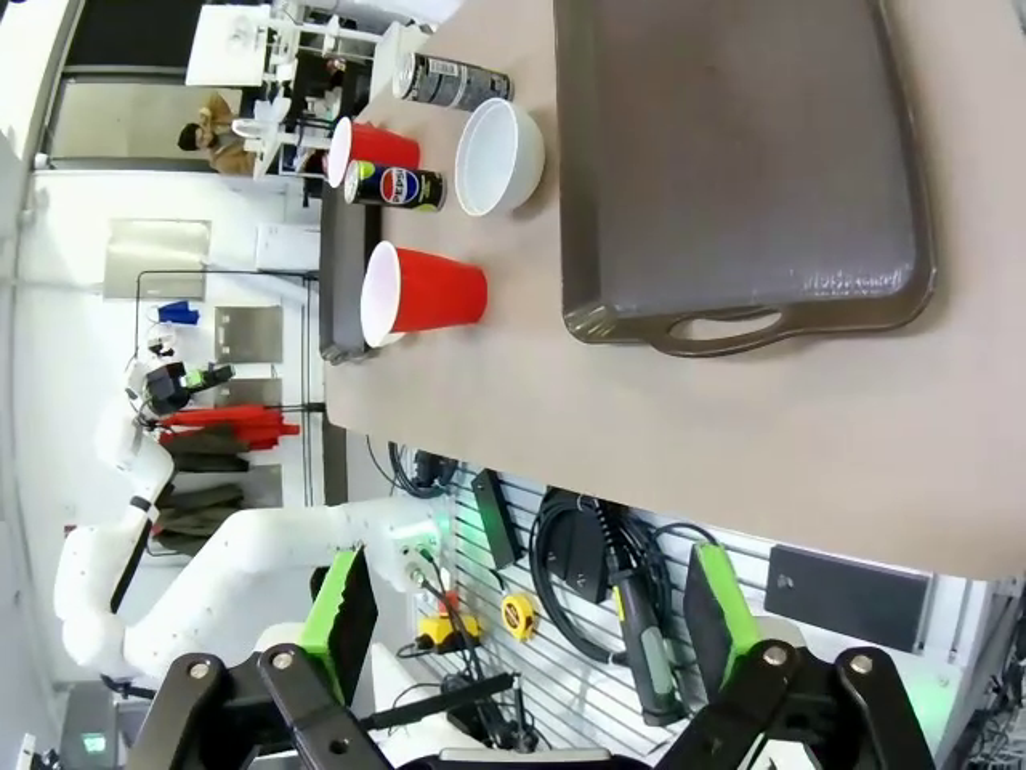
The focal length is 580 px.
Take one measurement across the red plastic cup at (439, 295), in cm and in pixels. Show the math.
True size ~ 13.3 cm
Opposite edges: (363, 295), (486, 295)
Apparent size = 486 - 363 = 123 px
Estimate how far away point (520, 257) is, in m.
0.550
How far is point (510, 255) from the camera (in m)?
0.564
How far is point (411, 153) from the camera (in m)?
0.741
